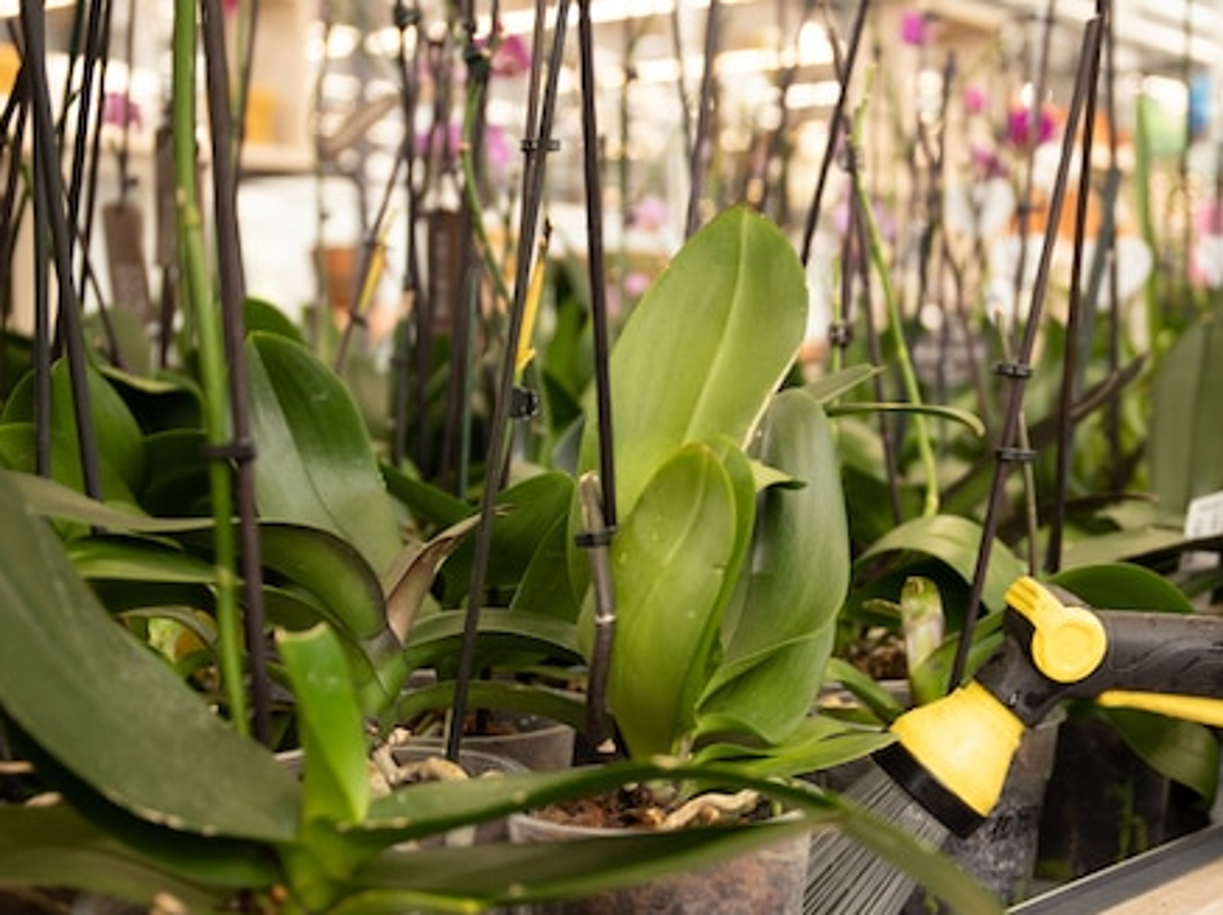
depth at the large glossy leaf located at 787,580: 104 centimeters
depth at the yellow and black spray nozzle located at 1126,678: 104 centimeters
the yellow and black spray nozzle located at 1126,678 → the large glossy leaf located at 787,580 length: 13 centimeters
